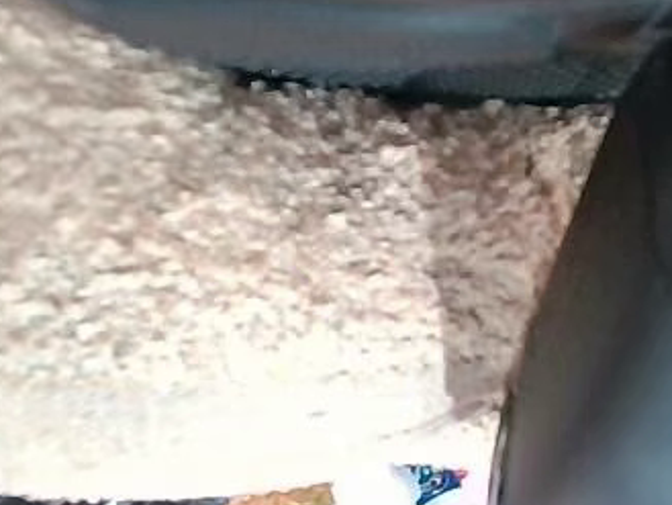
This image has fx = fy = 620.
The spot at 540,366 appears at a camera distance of 7.1 centimetres.
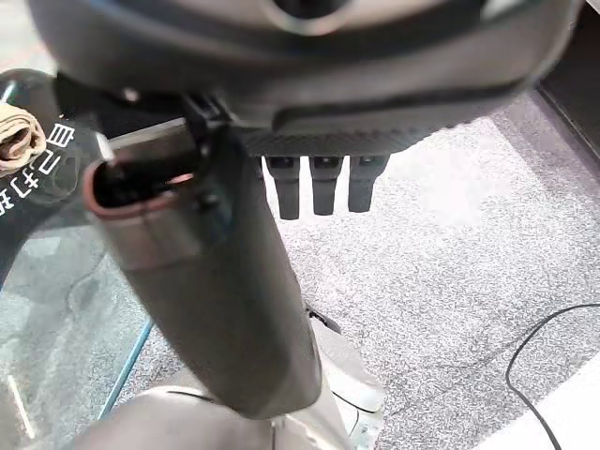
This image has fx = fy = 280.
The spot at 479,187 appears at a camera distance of 68.7 centimetres.
